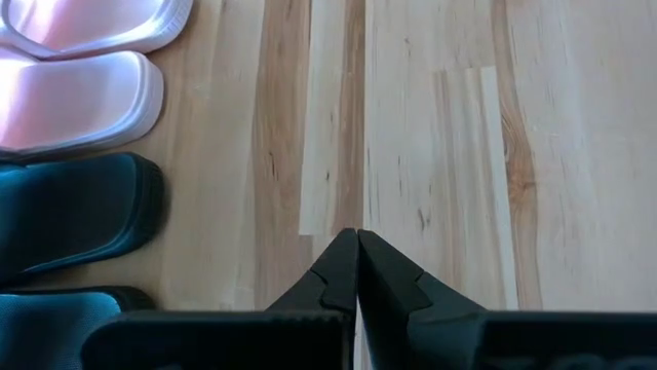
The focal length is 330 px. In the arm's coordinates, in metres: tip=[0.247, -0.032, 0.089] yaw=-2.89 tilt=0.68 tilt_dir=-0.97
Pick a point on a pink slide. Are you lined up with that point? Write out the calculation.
Pink slide: at (80, 104)
Spot straight below the gripper: (393, 264)
Offset right in the picture ≈ -0.255 m
Offset up in the picture ≈ 0.136 m
Picture right, in the arm's axes = (cos(yaw), sin(yaw)) = (cos(-2.89), sin(-2.89)) = (-0.969, -0.249)
Picture up, in the arm's axes = (-sin(yaw), cos(yaw)) = (0.249, -0.969)
Move = offset right × picture right + offset up × picture up = -0.255 × (-0.969, -0.249) + 0.136 × (0.249, -0.969) = (0.281, -0.068) m
Target = tip + move = (0.247, -0.032) + (0.281, -0.068) = (0.528, -0.100) m
Length of the move = √(0.281² + (-0.068)²) = 0.289 m
Lined up (within 0.02 m)? 0.289 ≥ 0.02, so no
